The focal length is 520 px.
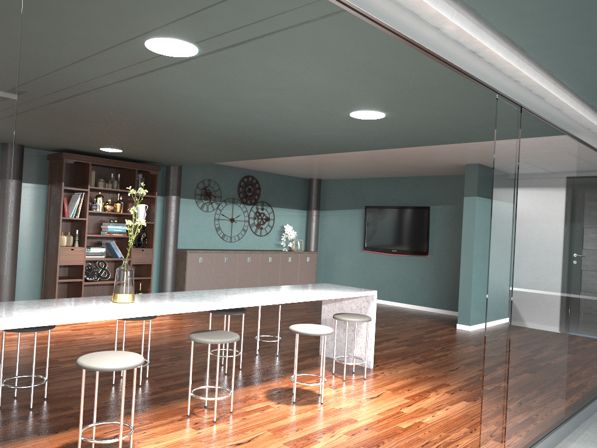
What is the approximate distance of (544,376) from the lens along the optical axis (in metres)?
2.96

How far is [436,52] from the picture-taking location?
1.89m

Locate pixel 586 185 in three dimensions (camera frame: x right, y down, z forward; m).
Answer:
(1.93, -0.26, 3.47)

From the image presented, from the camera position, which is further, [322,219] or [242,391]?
[322,219]

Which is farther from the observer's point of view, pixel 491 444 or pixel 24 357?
pixel 24 357

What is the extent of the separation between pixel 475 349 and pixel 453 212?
3012mm

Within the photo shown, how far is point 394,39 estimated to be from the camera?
220cm

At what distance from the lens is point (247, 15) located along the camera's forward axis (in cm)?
203

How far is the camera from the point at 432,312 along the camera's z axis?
27.2 feet

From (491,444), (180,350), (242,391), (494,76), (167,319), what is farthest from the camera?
(167,319)

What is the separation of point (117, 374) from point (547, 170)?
3371 mm

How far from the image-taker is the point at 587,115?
3.10 metres

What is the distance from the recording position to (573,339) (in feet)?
11.0

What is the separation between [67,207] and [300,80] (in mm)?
4541

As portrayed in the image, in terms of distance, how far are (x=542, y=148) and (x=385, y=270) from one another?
251 inches

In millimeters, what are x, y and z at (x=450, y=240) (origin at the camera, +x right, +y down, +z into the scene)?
(2432, 256, 8247)

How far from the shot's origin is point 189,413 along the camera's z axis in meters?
3.30

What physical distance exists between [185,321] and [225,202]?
273 centimetres

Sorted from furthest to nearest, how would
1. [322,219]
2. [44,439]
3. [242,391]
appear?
1. [322,219]
2. [242,391]
3. [44,439]

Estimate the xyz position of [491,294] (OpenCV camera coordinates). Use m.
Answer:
(0.90, 0.33, 2.40)

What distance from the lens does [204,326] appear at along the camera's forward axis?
241 inches

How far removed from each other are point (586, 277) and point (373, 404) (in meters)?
1.70

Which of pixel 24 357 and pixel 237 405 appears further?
pixel 24 357
